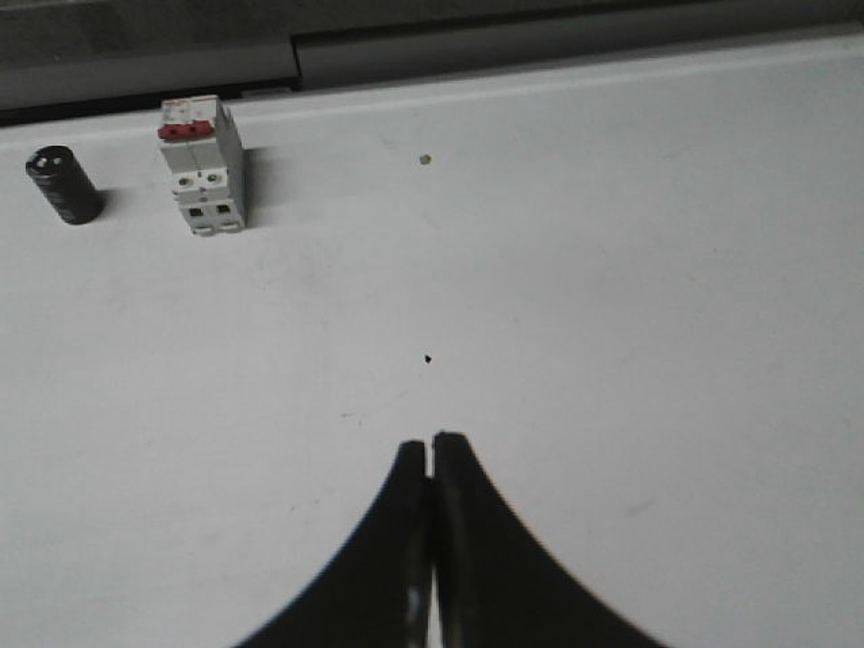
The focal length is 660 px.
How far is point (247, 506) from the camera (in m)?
0.346
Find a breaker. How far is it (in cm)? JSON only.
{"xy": [199, 141], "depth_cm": 40.8}
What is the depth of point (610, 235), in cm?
44.6
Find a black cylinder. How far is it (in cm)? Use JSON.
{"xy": [51, 168], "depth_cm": 42.7}
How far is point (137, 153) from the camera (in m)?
0.498
